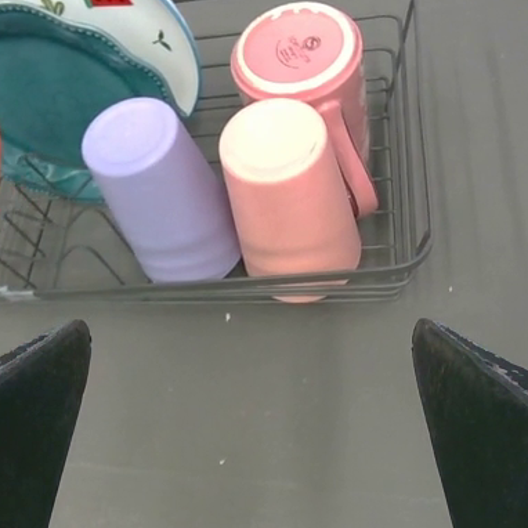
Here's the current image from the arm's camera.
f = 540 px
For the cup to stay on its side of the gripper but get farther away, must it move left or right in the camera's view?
left
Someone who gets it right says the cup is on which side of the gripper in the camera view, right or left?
left
